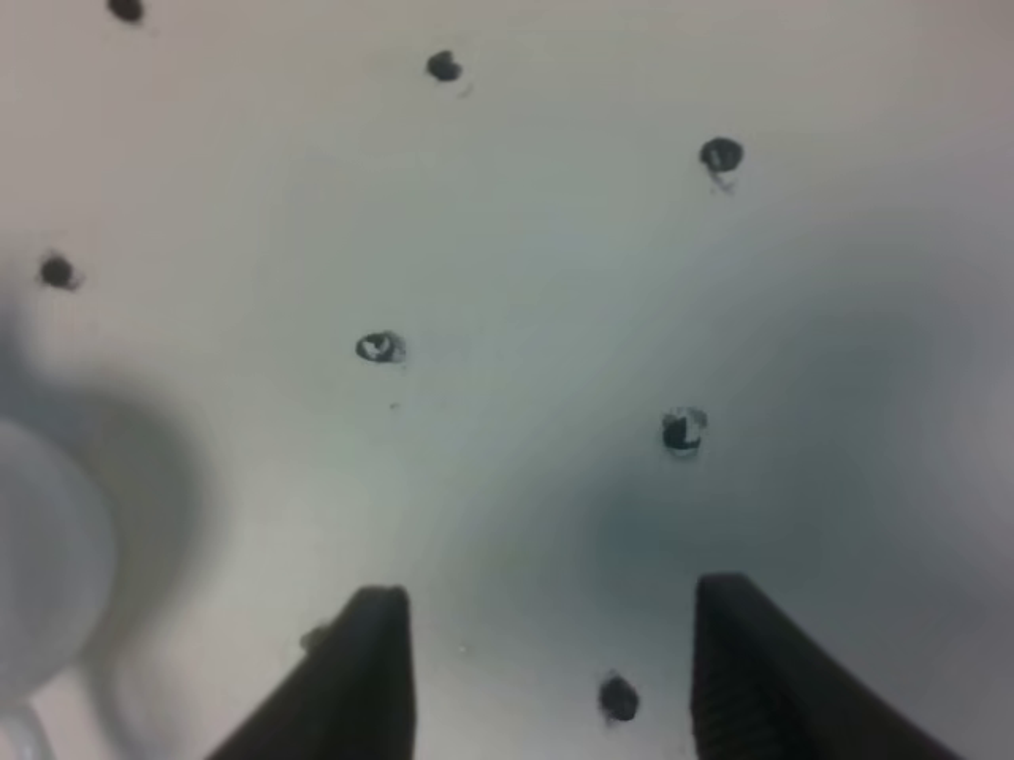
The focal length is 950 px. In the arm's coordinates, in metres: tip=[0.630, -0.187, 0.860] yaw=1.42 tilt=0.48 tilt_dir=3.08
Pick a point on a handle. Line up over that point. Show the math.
Handle: at (34, 737)
Where the gripper would land: (545, 550)
Gap right in the image ≈ -0.125 m
Gap up in the image ≈ -0.044 m
Image right, in the arm's axes = (cos(yaw), sin(yaw)) = (cos(1.42), sin(1.42)) = (0.150, 0.989)
Image up, in the arm's axes = (-sin(yaw), cos(yaw)) = (-0.989, 0.150)
Move = gap right · image right + gap up · image up = -0.125 · (0.150, 0.989) + (-0.044) · (-0.989, 0.150) = (0.025, -0.130) m
Target = tip + move = (0.630, -0.187) + (0.025, -0.130) = (0.655, -0.317) m
Length of the move = √(0.025² + (-0.130)²) = 0.132 m
Lined up before the move (within 0.02 m)? 0.132 ≥ 0.02, so no
